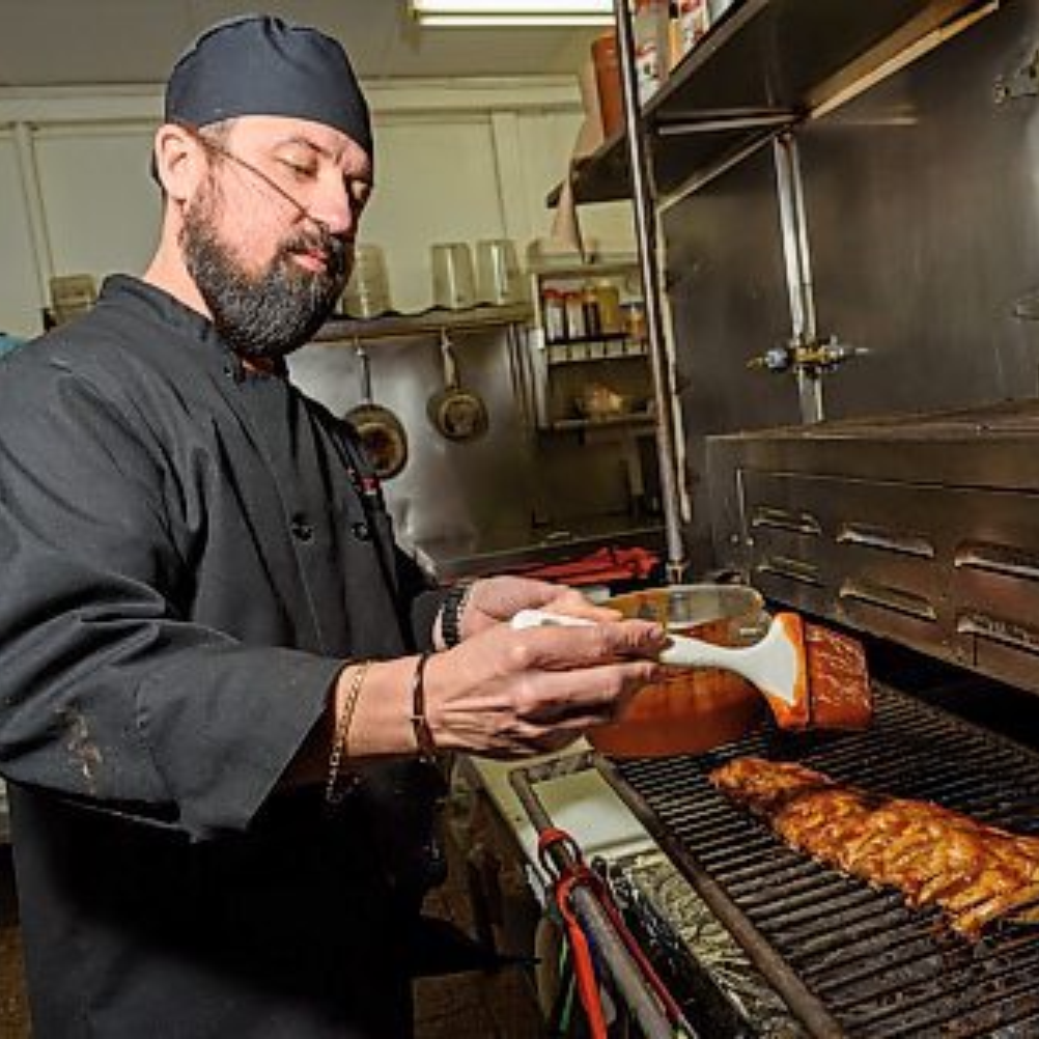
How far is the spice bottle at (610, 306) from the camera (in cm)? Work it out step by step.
Edge pixels: (605, 282), (613, 336)
Physical span ≈ 26.3 cm
Apparent span = √((613 − 605)² + (336 − 282)²) = 55 px
Focal length ≈ 1070 px
Distance from the camera = focal length × physical span / apparent span = 1070 × 26.3 / 55 = 511.7 cm
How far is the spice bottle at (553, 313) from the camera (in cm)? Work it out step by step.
Edge pixels: (552, 289), (555, 343)
Physical span ≈ 25.1 cm
Apparent span = √((555 − 552)² + (343 − 289)²) = 54 px
Distance from the camera = focal length × physical span / apparent span = 1070 × 25.1 / 54 = 497.4 cm
